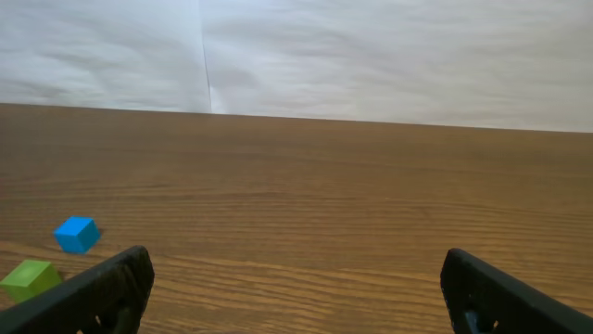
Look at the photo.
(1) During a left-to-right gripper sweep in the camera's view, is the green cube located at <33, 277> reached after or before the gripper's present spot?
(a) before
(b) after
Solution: a
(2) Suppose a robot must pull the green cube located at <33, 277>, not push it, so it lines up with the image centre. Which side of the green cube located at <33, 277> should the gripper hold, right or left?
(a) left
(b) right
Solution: b
